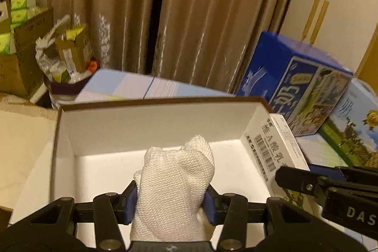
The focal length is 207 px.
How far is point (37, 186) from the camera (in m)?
0.28
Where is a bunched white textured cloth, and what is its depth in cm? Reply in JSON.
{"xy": [176, 178], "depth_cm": 12.6}
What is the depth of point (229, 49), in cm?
128.4
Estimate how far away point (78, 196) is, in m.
0.29
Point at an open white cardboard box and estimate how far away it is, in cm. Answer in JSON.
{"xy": [148, 123], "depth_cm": 32.3}
